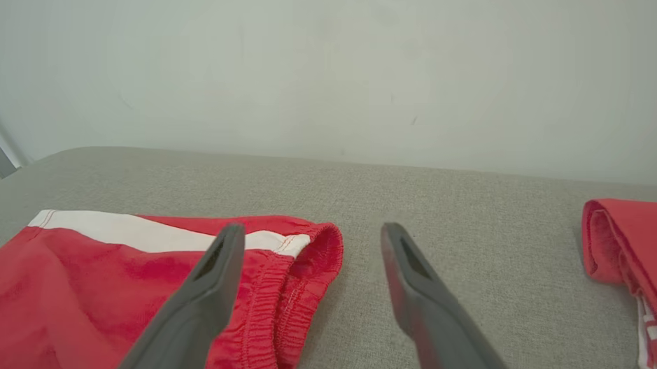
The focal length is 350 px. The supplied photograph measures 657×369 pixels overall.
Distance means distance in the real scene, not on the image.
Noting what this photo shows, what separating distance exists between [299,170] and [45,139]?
0.785 meters

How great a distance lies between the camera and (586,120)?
1.442ft

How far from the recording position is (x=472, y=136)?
0.497 metres

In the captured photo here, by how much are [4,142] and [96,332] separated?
1.021m

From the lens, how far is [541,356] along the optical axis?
196mm

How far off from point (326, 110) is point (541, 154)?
1.035 feet

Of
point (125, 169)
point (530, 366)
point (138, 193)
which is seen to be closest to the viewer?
point (530, 366)

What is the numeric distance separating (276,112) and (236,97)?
0.073m

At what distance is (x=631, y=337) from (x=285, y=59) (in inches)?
19.27

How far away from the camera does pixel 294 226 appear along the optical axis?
0.241 metres

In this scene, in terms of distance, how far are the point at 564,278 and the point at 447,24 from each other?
324mm

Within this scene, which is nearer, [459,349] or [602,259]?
[459,349]

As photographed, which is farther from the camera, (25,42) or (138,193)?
(25,42)

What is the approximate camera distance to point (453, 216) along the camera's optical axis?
307 millimetres

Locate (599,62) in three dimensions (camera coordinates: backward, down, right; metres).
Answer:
(-0.400, -0.143, 0.316)

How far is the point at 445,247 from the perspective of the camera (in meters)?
0.275

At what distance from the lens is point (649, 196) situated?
1.067 ft

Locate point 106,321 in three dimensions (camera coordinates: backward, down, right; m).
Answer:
(-0.208, 0.087, -0.140)

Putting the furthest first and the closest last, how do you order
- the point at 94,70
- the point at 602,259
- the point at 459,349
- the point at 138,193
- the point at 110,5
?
1. the point at 94,70
2. the point at 110,5
3. the point at 138,193
4. the point at 602,259
5. the point at 459,349

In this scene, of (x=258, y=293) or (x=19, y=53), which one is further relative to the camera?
(x=19, y=53)

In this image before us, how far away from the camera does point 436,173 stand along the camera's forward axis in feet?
1.263

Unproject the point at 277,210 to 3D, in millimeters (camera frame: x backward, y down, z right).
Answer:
(-332, 26, -50)

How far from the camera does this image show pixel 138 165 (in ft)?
1.503
